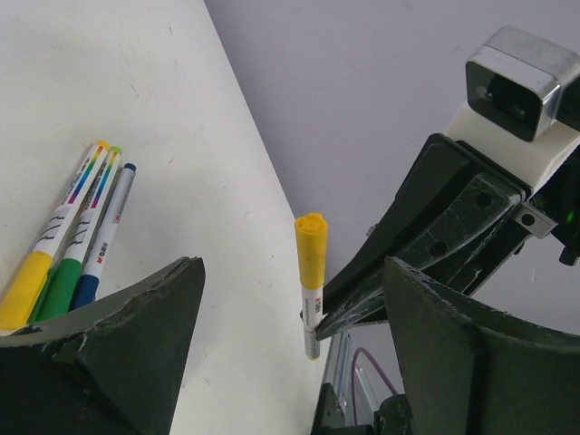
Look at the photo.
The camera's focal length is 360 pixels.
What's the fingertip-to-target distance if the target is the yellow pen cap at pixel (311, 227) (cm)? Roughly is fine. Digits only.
2
